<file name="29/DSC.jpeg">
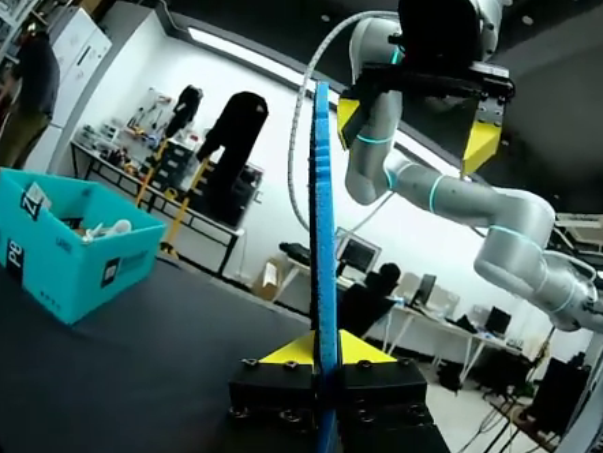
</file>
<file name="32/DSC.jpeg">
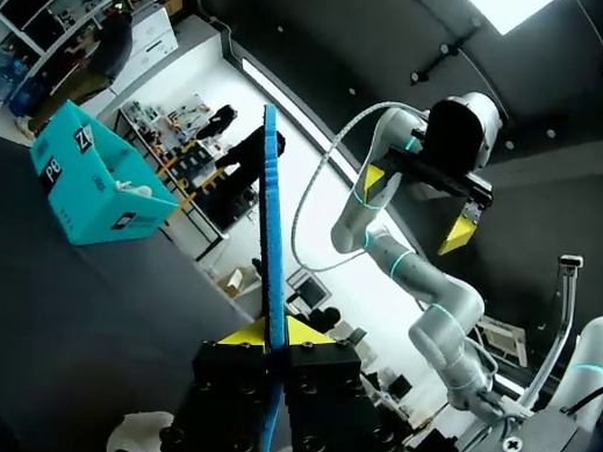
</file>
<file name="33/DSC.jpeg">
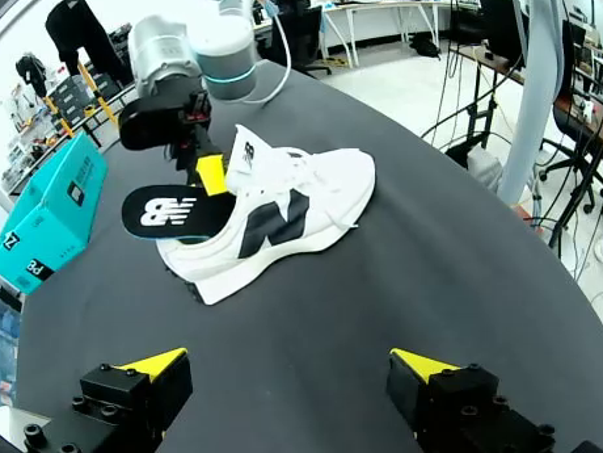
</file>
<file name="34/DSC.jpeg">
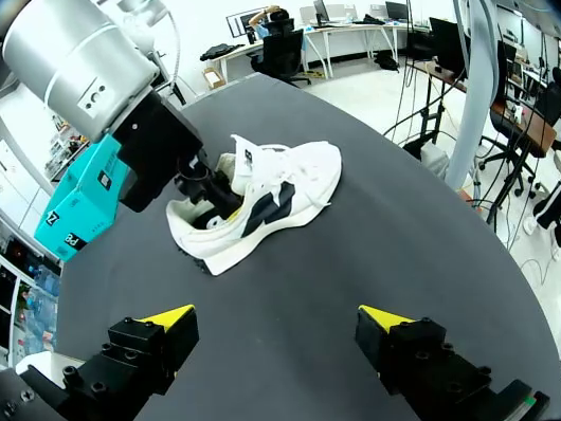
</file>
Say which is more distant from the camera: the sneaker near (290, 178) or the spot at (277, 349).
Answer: The sneaker near (290, 178) is more distant.
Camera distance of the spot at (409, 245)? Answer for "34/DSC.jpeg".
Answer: About 0.27 m from the camera.
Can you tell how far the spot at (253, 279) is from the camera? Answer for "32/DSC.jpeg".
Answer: Somewhere near 2.94 m.
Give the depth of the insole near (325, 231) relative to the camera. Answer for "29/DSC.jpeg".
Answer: That's 0.09 m.
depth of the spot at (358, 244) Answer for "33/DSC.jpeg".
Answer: 0.33 m or so.
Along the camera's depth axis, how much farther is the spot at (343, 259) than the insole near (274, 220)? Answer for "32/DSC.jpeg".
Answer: The spot at (343, 259) is farther by 3.43 m.
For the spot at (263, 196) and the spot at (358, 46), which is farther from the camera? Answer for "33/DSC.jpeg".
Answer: It's the spot at (358, 46).
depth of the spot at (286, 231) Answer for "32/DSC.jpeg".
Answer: That's 3.33 m.
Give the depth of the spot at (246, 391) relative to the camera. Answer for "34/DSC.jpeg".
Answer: Close to 0.20 m.
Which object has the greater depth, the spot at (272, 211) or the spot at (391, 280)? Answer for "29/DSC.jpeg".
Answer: The spot at (272, 211).
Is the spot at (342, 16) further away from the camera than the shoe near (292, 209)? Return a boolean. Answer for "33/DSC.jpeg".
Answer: true
